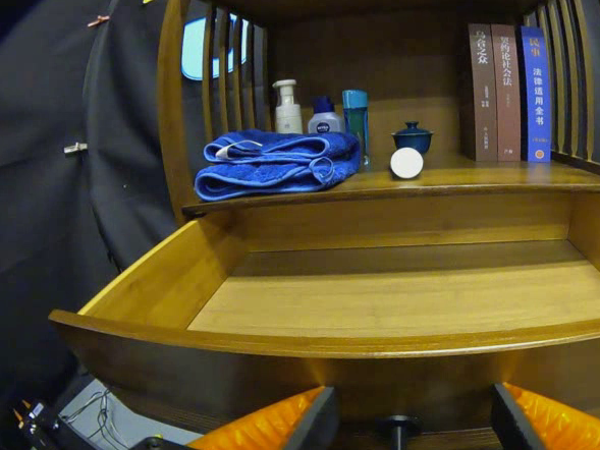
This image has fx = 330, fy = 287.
Check the photo: how much farther is pixel (320, 44) than pixel (581, 428)?
(a) 42.6 cm
(b) 21.4 cm
a
Has pixel (324, 53) got more than 32 cm of space between it and the camera?
(a) Yes
(b) No
a
Estimate the distance between the camera and pixel (381, 86).
(a) 134.7 cm
(b) 67.4 cm
(c) 47.7 cm
(d) 95.3 cm
c
What's farther from the viewpoint: pixel (329, 385) or pixel (432, 125)?
(a) pixel (329, 385)
(b) pixel (432, 125)
b
Depth reading at pixel (345, 51)?
(a) 32.8 cm
(b) 22.6 cm
(c) 47.5 cm
c
